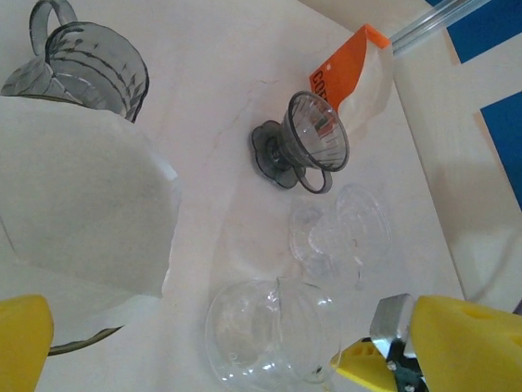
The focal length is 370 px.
If the ribbed grey jug were pushed a little toward the left edge of the frame, would it get farther from the centre?
=> yes
Moving straight at a fixed speed, which of the ribbed grey jug or the white paper filter would take the camera more seconds to touch?
=> the ribbed grey jug
From the wrist camera's view, which side of the white paper filter faces toward the gripper: left or right?
=> right
A puck slides from the white paper filter horizontally toward the left border of the image. Will it go over the image's central vertical line?
=> no
To close the horizontal gap between the ribbed grey jug and the gripper by moving only the ribbed grey jug, should it be shifted right or left?
=> right
